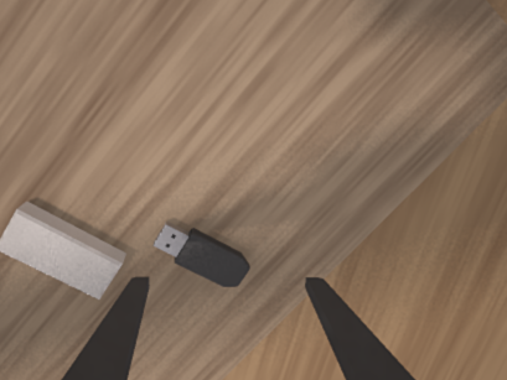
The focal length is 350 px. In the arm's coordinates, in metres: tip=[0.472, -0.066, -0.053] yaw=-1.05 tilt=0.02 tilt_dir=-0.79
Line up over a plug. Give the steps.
Plug: pixel (203, 255)
Spot straight below the gripper: (220, 234)
Offset right in the image ≈ -0.008 m
Offset up in the image ≈ -0.006 m
Image right, in the arm's axes = (cos(yaw), sin(yaw)) = (cos(-1.05), sin(-1.05)) = (0.498, -0.867)
Image up, in the arm's axes = (-sin(yaw), cos(yaw)) = (0.867, 0.498)
Move = offset right * image right + offset up * image up = -0.008 * (0.498, -0.867) + (-0.006) * (0.867, 0.498) = (-0.009, 0.004) m
Target = tip + move = (0.472, -0.066) + (-0.009, 0.004) = (0.463, -0.062) m
Distance to move = sqrt((-0.009)^2 + 0.004^2) = 0.010 m
Lined up already (within 0.02 m)? 0.010 < 0.02, so yes
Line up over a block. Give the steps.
Block: pixel (61, 250)
Spot straight below the gripper: (220, 234)
Offset right in the image ≈ -0.069 m
Offset up in the image ≈ -0.002 m
Image right, in the arm's axes = (cos(yaw), sin(yaw)) = (cos(-1.05), sin(-1.05)) = (0.498, -0.867)
Image up, in the arm's axes = (-sin(yaw), cos(yaw)) = (0.867, 0.498)
Move = offset right * image right + offset up * image up = -0.069 * (0.498, -0.867) + (-0.002) * (0.867, 0.498) = (-0.036, 0.059) m
Target = tip + move = (0.472, -0.066) + (-0.036, 0.059) = (0.436, -0.007) m
Distance to move = sqrt((-0.036)^2 + 0.059^2) = 0.069 m
Lined up already (within 0.02 m)? 0.069 >= 0.02, so no
